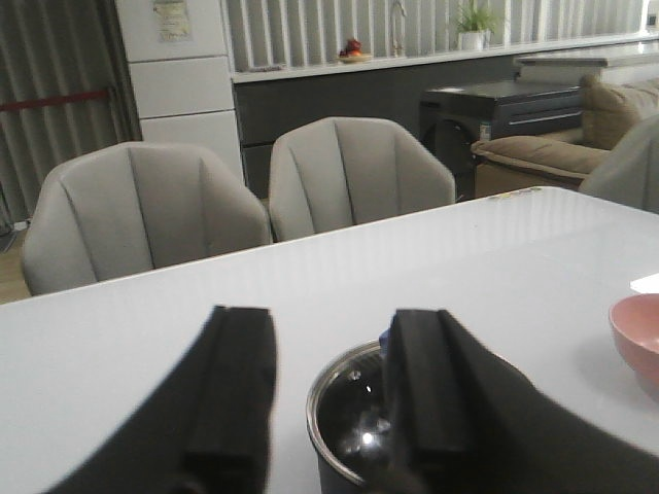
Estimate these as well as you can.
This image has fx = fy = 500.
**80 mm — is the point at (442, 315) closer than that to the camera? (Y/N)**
N

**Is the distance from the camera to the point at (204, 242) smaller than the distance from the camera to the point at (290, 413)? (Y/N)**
N

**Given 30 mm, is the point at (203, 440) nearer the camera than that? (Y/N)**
N

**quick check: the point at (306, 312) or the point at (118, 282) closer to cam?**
The point at (306, 312)

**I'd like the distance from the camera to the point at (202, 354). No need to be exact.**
Approx. 96 mm

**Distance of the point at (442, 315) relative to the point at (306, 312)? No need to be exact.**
Approx. 598 mm

